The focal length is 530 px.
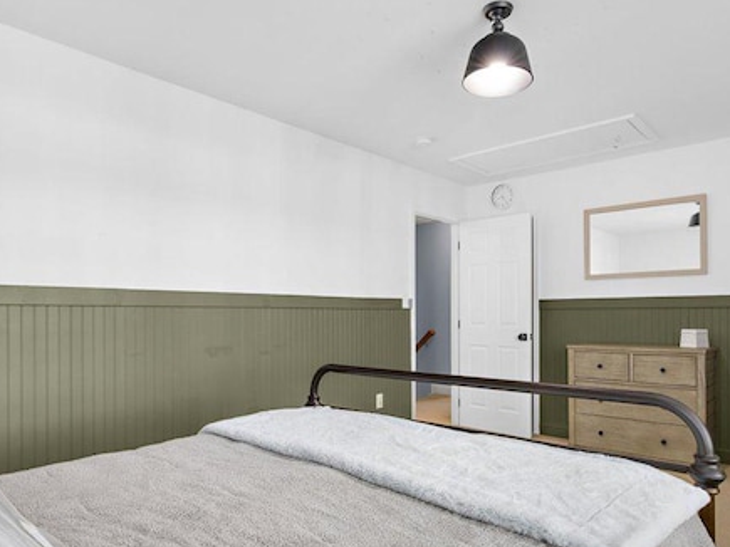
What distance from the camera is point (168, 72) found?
319 centimetres

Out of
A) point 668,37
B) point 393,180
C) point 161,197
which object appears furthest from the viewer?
point 393,180

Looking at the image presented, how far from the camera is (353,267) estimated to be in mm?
4336

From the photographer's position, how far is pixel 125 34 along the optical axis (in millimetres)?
2784

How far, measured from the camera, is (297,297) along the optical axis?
389cm

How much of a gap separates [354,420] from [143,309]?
65.7 inches

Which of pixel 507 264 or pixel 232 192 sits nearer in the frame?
pixel 232 192

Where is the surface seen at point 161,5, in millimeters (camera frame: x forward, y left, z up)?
(2531, 902, 1184)

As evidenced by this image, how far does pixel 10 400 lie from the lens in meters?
2.58

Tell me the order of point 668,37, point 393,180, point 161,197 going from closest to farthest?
point 668,37 → point 161,197 → point 393,180

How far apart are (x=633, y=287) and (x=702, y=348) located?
0.80 meters

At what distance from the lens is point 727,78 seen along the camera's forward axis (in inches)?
121

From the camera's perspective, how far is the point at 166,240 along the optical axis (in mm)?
3227

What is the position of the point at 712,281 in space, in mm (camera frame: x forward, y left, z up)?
(4033, -2745, -67)

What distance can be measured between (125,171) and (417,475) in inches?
98.9

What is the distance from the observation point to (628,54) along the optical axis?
2.84 metres

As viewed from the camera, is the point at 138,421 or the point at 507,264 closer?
the point at 138,421

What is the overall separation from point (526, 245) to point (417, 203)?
1.08 meters

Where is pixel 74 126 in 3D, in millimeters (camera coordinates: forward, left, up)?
(2918, 1510, 752)

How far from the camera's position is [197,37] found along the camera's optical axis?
2796 mm

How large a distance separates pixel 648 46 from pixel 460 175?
2455mm

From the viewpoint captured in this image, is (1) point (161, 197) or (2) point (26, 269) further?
(1) point (161, 197)

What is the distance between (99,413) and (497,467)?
2319mm
